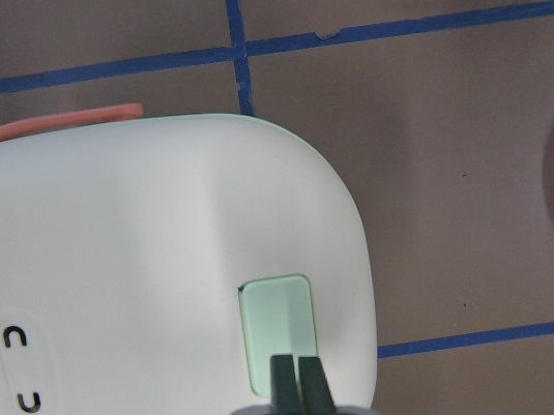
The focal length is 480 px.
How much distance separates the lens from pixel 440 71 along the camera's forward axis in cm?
34.3

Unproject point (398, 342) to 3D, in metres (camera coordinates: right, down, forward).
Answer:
(0.094, 0.105, 0.375)

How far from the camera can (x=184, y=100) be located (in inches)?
13.29

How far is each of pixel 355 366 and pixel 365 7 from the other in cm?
25.1

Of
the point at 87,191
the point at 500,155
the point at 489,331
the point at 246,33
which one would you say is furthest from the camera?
the point at 489,331

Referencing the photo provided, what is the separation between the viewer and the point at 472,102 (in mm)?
348

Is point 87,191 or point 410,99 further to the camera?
point 410,99

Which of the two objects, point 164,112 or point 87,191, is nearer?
point 87,191

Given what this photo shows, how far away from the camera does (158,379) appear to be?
173 millimetres

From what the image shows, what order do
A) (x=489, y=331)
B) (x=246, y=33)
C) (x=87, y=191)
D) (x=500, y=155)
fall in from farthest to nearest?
(x=489, y=331) > (x=500, y=155) > (x=246, y=33) > (x=87, y=191)

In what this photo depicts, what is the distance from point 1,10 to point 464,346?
1.374 ft

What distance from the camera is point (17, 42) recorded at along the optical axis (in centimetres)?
32.6

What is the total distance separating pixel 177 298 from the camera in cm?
16.9

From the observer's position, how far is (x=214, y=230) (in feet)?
0.549

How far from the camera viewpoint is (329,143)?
0.347 m

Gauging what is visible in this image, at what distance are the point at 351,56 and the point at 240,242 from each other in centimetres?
21.7

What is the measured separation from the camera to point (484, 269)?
1.210 ft

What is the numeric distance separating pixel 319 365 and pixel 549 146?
0.294m

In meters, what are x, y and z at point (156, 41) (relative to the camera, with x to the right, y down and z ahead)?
(-0.084, -0.115, 0.331)

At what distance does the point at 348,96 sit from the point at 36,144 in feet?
0.742

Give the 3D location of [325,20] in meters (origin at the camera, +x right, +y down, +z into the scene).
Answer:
(0.034, -0.130, 0.333)

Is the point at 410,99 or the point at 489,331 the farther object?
the point at 489,331

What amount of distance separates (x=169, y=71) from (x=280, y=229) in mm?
208
